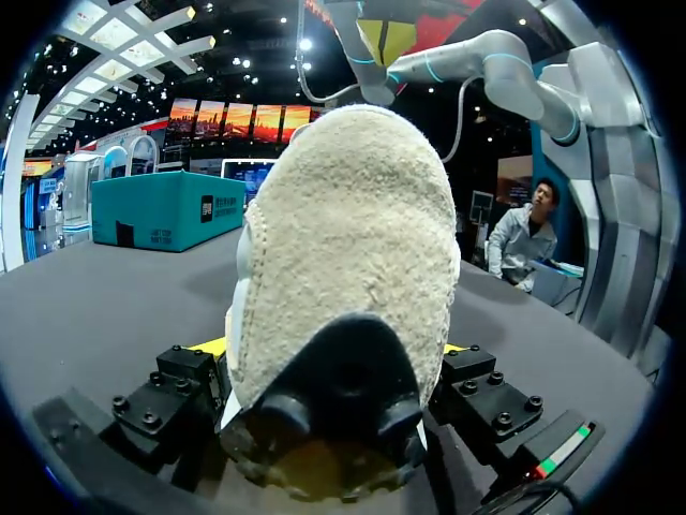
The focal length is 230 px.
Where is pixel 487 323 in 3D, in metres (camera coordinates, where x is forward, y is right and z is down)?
(0.196, 0.162, 0.071)

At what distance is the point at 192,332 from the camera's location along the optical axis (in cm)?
14.0

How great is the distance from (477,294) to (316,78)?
532.5 centimetres

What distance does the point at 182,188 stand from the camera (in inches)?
12.03

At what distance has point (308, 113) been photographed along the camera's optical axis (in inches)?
179.37

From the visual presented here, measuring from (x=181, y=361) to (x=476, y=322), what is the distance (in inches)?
9.75

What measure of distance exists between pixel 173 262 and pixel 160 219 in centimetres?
9.9

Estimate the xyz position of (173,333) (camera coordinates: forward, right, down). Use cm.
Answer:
(13.2, -12.3, 5.7)

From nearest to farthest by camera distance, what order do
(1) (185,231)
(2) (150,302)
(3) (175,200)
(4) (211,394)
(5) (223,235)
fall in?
(4) (211,394) → (2) (150,302) → (3) (175,200) → (1) (185,231) → (5) (223,235)

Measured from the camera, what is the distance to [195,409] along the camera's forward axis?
4.9cm

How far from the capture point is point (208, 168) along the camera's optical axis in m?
4.418

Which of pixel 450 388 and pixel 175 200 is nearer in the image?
pixel 450 388

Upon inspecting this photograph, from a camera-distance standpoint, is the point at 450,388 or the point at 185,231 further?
the point at 185,231

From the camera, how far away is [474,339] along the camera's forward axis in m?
0.168

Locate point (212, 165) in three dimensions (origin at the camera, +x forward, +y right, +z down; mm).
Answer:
(4427, -2872, -2125)

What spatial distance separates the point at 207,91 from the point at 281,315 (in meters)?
6.281

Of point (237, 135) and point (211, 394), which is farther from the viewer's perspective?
point (237, 135)

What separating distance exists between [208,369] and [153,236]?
1.252ft

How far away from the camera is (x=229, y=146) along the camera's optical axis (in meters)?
4.412

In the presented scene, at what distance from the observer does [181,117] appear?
3.839m

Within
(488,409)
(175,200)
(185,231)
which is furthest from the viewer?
(185,231)

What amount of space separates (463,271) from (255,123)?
5518mm

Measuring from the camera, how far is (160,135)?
3.815 meters
